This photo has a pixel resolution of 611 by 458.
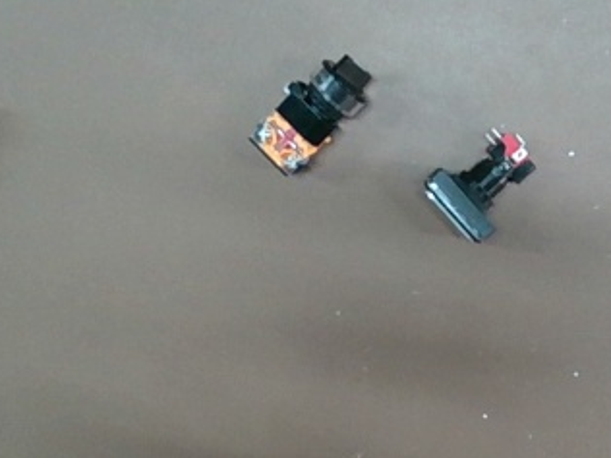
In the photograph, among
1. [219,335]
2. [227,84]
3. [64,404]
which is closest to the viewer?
[227,84]

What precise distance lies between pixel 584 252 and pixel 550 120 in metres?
0.087

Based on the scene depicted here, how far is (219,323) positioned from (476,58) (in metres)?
0.244

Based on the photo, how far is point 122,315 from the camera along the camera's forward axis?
1.762 feet

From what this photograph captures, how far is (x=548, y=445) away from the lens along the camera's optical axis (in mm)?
488

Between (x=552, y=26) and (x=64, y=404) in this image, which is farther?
(x=64, y=404)

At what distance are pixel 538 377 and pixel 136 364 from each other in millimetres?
279

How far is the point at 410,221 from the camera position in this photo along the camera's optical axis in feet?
1.580

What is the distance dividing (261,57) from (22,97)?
161 mm

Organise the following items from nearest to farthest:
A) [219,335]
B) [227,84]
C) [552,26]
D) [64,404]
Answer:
1. [552,26]
2. [227,84]
3. [219,335]
4. [64,404]

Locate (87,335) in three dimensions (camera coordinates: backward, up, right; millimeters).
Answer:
(-545, -75, -149)

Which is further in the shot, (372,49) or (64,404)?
(64,404)

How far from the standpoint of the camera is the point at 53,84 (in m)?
0.516

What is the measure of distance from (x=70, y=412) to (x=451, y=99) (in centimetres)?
34.8

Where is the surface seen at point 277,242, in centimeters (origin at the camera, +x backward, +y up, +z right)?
(-50.3, -0.9, -1.7)

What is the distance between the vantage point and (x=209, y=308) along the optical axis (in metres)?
0.522

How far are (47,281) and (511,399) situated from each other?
12.90 inches

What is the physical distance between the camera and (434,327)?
491 mm

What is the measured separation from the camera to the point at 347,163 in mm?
484

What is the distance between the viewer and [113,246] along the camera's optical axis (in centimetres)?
52.9

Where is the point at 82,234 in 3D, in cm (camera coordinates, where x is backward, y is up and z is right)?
(-53.2, -0.5, -14.8)

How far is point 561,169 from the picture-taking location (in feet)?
1.492

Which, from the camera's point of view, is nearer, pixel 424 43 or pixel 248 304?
pixel 424 43
